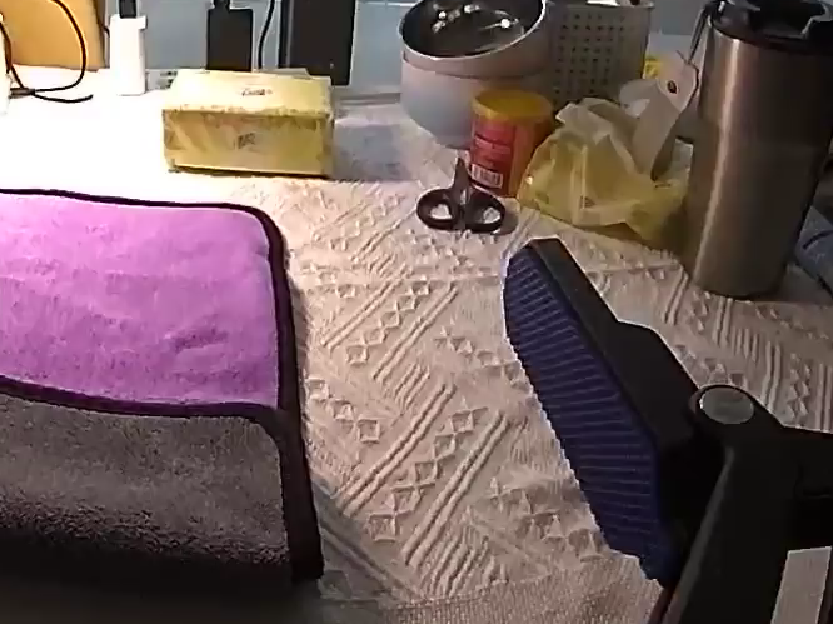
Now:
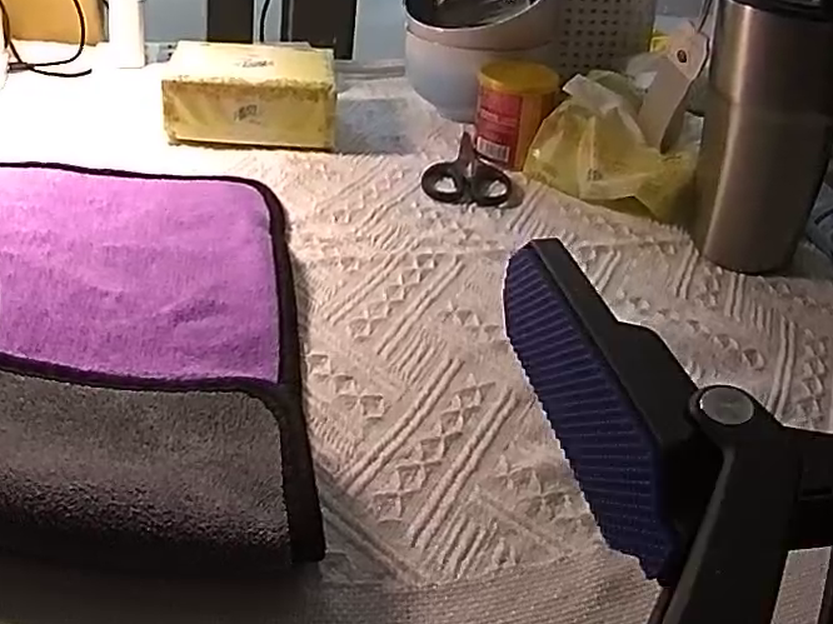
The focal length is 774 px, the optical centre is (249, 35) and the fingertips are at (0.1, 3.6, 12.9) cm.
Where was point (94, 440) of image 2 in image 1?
[100, 464]
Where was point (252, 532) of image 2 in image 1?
[253, 551]
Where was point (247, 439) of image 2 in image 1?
[248, 462]
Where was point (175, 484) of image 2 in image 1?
[180, 506]
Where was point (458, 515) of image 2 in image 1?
[450, 536]
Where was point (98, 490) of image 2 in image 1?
[106, 512]
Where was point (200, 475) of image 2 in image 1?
[204, 498]
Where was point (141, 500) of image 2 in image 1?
[148, 522]
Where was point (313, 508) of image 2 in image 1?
[311, 528]
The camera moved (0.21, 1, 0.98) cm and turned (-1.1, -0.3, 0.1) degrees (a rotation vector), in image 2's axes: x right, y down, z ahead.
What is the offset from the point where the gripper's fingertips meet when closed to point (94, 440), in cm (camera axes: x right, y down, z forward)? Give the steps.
Match in image 1: (100, 464)
Lens distortion: large, but it mostly cancels out here
Corrected for the turn = (100, 464) rotated by (1.1, 0.3, -0.1) degrees = (106, 445)
Disparity in x = 106 - 94 = 12 px
Pixels from centre = 106 - 249 = -143 px
Depth = (focal length * move right - pixels from centre * move ahead) / disparity = (774 * 0.21 - (-143) * 0.98) / 12 = (162.54 - (-140.14)) / 12 = 302.68 / 12 = 25.2 cm
Right of the camera ~ -5.7 cm
Down from the camera ~ 14.9 cm
Offset = (right, down, depth) - fingertips = (-5.7, 14.9, 25.2) - (0.1, 3.6, 12.9) = (-5.8, 11.3, 12.3) cm
Between the fingers? no
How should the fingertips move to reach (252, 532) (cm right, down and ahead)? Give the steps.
Match in image 1: (253, 551)
Lens distortion: too large to triangulate
Depth ~ 20.0 cm
Right of the camera ~ 0.1 cm
Down from the camera ~ 15.1 cm
Offset = (right, down, depth) - fingertips = (0.1, 15.1, 20.0) - (0.1, 3.6, 12.9) = (0.0, 11.5, 7.1) cm
Between the fingers? no
